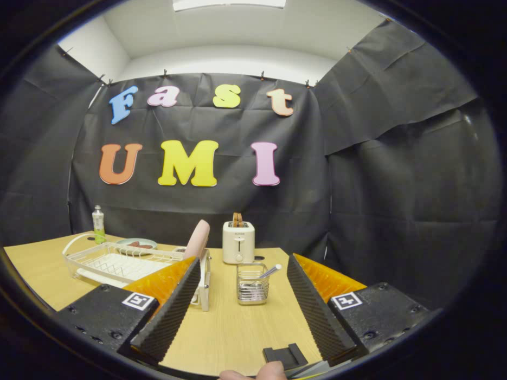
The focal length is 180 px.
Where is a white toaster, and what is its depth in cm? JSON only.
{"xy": [238, 242], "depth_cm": 61.9}
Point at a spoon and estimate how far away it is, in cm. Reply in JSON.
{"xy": [269, 272], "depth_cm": 33.1}
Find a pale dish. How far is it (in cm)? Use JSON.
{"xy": [136, 244], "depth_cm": 67.5}
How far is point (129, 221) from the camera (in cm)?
85.4
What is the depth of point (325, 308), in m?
0.062
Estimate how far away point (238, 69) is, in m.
1.099
